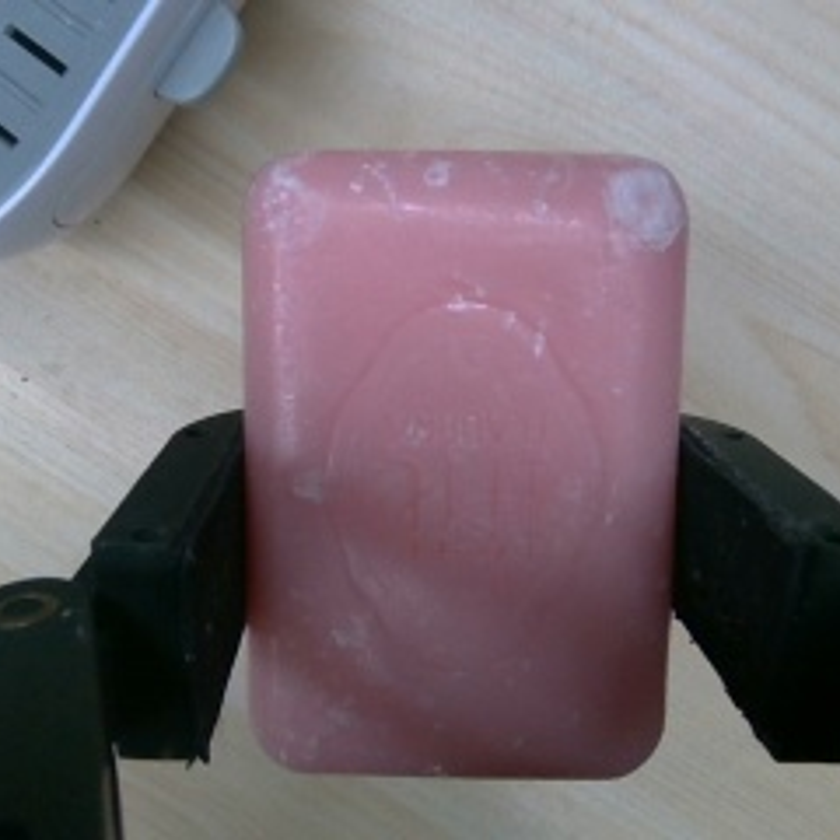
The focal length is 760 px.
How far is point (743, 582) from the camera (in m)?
0.08
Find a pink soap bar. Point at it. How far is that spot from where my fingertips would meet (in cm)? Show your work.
Where the fingertips would meet: pixel (450, 478), depth ~ 11.2 cm
Pink soap bar: pixel (467, 278), depth ~ 8.1 cm
Forward = object depth - fingertip depth = 8.1 - 11.2 = -3.1 cm
Right of the fingertips ~ -0.1 cm
Down from the fingertips ~ -2.4 cm
Distance = sqrt(forward**2 + right**2 + down**2) = sqrt((-3.1)**2 + (-0.1)**2 + (-2.4)**2) = 3.9 cm
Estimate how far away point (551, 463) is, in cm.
8.3
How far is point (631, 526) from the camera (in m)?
0.09
